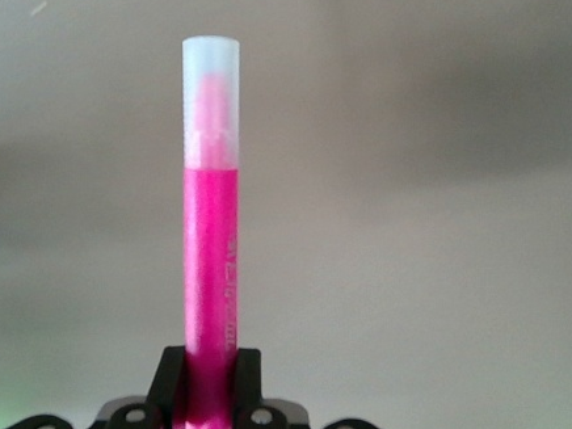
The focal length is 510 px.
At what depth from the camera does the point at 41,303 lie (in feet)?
1.31

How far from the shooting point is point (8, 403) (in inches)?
21.09

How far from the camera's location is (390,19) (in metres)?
0.22

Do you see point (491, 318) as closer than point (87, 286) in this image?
Yes

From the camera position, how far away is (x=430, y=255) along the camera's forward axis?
0.30 meters

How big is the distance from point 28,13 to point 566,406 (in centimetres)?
41.3

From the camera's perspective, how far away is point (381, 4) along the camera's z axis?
213 mm

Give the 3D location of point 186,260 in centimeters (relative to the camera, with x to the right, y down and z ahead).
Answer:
(-2.8, 1.3, 14.3)

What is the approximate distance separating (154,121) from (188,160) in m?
0.14

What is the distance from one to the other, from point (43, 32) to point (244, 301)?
0.21 metres

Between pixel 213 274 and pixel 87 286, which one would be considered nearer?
pixel 213 274

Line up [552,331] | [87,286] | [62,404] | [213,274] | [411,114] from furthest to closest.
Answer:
[62,404] > [87,286] > [552,331] > [411,114] > [213,274]

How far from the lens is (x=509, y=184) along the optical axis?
0.849 ft

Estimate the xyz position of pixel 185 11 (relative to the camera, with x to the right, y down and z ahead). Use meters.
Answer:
(-0.046, -0.094, 0.227)

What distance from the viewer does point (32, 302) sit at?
40.1 centimetres

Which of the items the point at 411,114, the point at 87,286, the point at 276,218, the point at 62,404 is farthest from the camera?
the point at 62,404

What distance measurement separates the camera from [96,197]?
313 millimetres

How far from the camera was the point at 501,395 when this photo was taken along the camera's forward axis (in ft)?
1.21

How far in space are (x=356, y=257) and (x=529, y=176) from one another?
0.340ft

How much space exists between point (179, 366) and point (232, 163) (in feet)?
0.20

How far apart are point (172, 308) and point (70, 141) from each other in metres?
0.15

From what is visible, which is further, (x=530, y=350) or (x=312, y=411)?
(x=312, y=411)

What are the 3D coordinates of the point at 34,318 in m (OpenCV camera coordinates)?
(-0.213, 0.088, 0.417)
